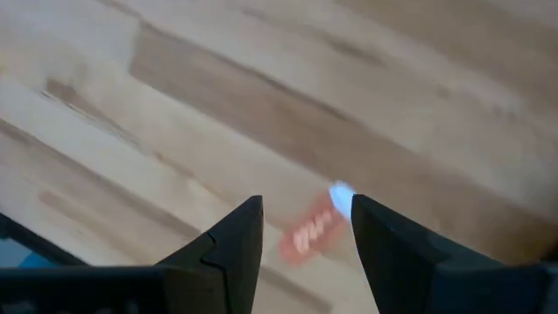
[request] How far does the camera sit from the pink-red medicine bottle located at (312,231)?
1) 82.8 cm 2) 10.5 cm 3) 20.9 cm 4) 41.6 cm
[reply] 3)
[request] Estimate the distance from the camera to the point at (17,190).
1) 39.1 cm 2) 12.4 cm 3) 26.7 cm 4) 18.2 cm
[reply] 3)
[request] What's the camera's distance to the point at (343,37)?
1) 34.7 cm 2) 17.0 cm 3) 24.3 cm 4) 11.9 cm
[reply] 2)
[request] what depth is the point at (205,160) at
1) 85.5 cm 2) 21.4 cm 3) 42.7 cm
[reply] 2)
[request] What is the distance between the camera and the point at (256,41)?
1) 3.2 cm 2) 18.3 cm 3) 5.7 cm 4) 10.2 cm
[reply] 2)
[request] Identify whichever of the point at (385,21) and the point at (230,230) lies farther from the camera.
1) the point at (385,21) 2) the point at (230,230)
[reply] 1)
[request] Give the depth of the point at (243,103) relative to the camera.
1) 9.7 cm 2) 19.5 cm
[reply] 2)
